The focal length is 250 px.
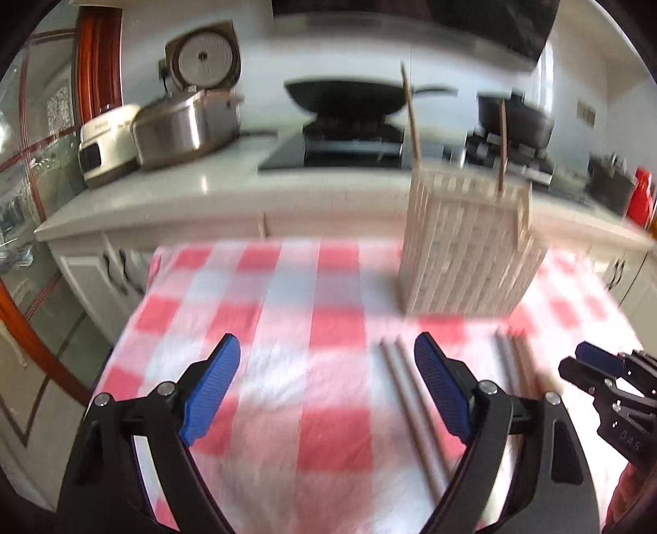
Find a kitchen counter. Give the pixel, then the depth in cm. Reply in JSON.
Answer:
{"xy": [205, 197], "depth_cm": 32.4}

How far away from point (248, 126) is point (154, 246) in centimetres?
60.9

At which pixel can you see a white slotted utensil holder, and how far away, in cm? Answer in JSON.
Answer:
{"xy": [468, 251], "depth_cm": 19.7}

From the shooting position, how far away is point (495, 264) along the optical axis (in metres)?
0.20

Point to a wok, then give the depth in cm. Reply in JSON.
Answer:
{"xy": [345, 99], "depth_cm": 41.5}

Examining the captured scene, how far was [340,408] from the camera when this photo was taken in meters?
0.19

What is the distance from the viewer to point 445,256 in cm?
20.5

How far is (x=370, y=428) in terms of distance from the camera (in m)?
0.17

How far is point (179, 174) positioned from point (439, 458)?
0.61 meters

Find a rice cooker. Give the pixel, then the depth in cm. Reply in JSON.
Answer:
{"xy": [185, 119], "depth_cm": 43.9}

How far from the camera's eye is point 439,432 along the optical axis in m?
0.16

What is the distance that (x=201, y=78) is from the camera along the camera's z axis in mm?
577

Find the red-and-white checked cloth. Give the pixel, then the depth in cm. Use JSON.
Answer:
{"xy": [288, 329], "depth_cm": 25.7}

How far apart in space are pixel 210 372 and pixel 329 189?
0.28 m

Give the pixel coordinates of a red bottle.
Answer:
(641, 197)

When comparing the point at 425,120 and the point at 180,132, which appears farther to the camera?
the point at 425,120

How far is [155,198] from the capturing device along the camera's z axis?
13.42 inches

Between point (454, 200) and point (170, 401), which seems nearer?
point (170, 401)

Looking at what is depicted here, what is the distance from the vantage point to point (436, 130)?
75.0cm

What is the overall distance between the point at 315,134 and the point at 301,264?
0.30m

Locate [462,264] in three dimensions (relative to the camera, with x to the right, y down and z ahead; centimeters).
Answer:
(12.3, -0.5, 20.8)

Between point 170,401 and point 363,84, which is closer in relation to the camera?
point 170,401

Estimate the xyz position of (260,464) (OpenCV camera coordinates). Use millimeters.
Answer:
(-51, 148, 147)
